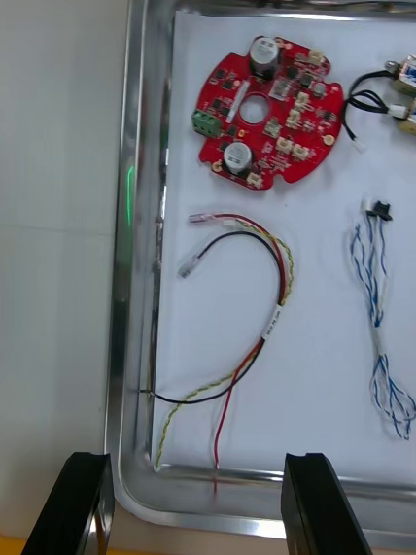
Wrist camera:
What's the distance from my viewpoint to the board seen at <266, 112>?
Approximately 239 millimetres.
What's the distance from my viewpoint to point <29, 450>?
Approximately 268 millimetres.
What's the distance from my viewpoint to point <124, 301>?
Approximately 226 millimetres.
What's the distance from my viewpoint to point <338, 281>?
Approximately 250 millimetres.
